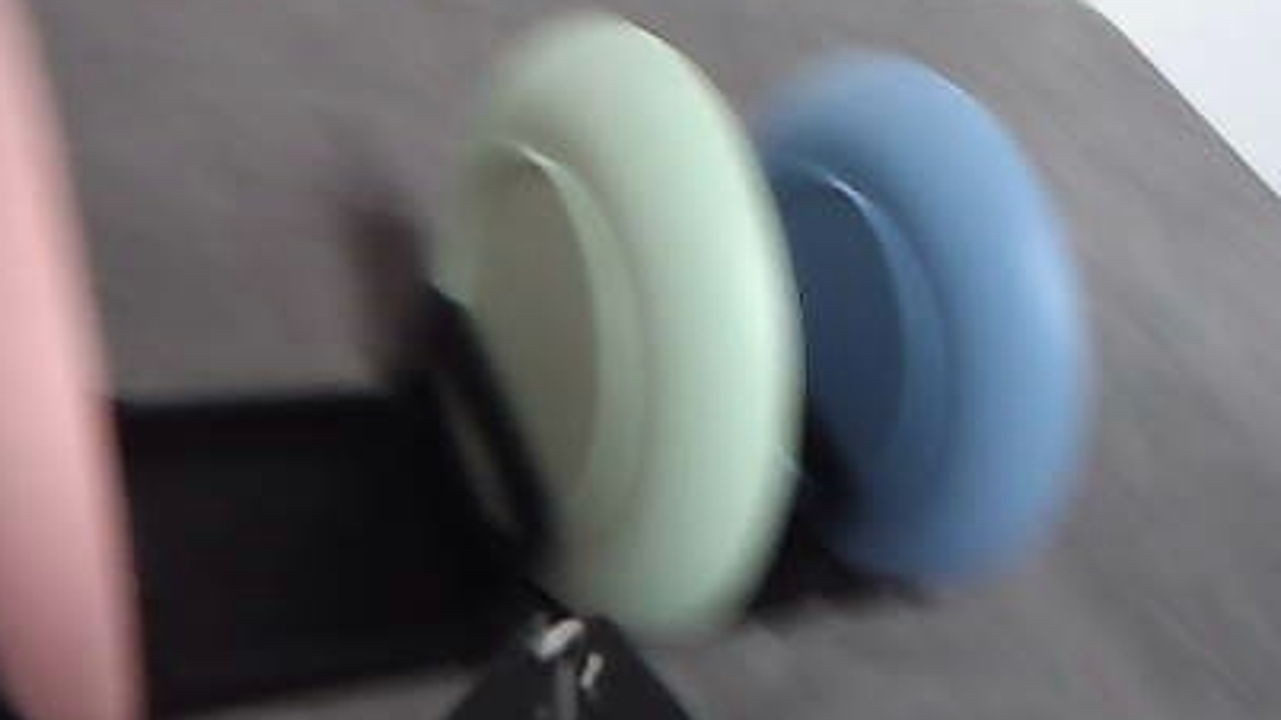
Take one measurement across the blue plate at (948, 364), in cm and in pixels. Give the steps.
Actual size ~ 17.5 cm
Edge pixels: (893, 57), (975, 570)
Apparent size = sqrt((975 - 893)**2 + (570 - 57)**2) = 520 px
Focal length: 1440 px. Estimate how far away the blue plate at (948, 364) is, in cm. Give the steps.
Distance from the camera = focal length * actual size / apparent size = 1440 * 17.5 / 520 = 48.5 cm
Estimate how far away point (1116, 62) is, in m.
1.088
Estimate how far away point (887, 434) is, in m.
0.487
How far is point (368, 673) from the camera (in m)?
0.462
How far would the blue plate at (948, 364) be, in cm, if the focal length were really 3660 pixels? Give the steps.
Distance from the camera = focal length * actual size / apparent size = 3660 * 17.5 / 520 = 123.2 cm
